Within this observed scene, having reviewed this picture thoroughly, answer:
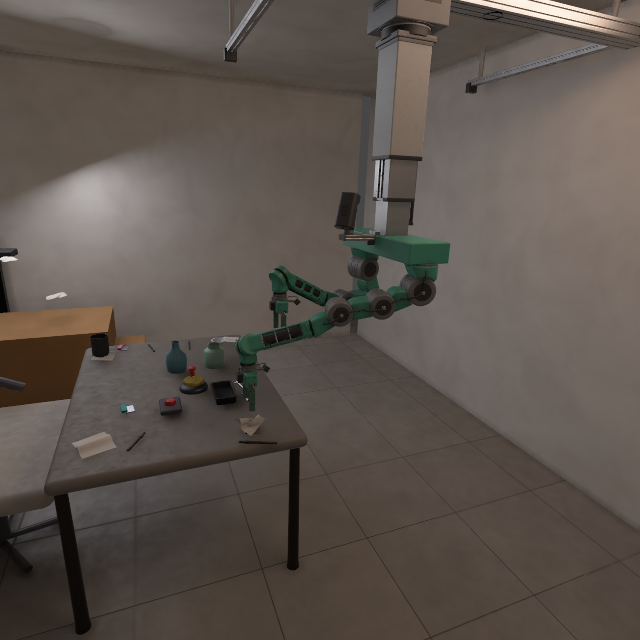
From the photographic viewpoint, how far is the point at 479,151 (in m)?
3.21

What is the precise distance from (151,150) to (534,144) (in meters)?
3.17

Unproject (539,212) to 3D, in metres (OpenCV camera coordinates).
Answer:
(1.389, -0.680, 2.768)

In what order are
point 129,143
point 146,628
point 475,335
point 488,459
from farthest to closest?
point 129,143 > point 475,335 > point 488,459 > point 146,628

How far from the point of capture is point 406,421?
3.38 meters

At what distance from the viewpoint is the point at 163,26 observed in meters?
2.77

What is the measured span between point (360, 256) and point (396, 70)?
793 mm

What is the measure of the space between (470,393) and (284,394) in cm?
153.2

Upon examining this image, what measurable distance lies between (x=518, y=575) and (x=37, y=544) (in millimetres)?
2314

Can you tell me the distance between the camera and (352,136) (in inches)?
182.57

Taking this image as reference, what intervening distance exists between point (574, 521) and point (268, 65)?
3.87 meters

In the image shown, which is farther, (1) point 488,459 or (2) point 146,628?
(1) point 488,459

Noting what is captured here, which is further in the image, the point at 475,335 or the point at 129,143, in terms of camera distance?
the point at 129,143

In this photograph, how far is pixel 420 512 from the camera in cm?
243.0

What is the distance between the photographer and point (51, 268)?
3956mm

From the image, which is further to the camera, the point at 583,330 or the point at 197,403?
the point at 583,330

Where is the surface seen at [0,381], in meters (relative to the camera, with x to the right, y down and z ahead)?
(-1.682, 0.324, 2.303)

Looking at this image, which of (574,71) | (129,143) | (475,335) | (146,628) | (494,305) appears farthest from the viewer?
(129,143)

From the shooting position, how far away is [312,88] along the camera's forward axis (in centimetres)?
434.9

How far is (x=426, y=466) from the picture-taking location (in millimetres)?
2835

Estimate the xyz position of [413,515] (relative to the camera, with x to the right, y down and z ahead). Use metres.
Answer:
(0.514, 1.075, 2.406)

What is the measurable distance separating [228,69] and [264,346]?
3125mm

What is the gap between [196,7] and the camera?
2449 mm
